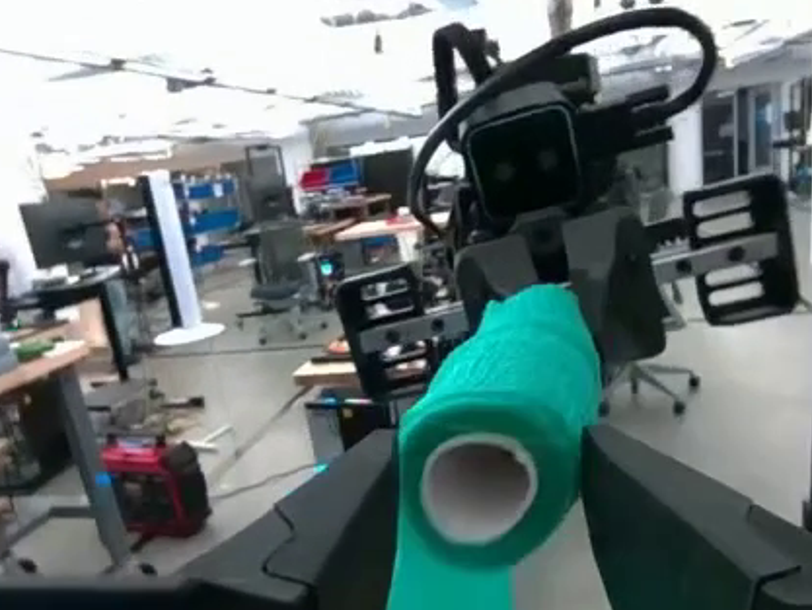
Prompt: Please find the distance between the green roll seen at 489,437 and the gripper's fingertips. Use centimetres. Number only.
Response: 0.9

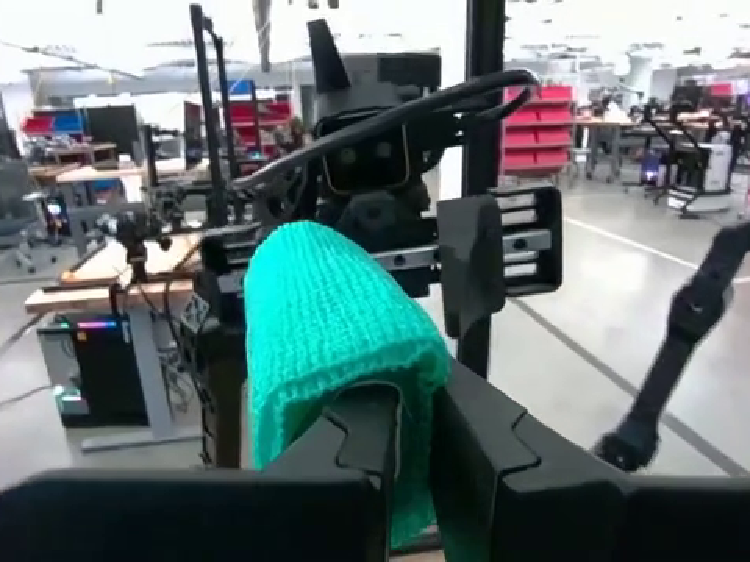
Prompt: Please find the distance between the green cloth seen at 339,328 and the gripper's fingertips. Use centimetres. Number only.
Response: 2.5

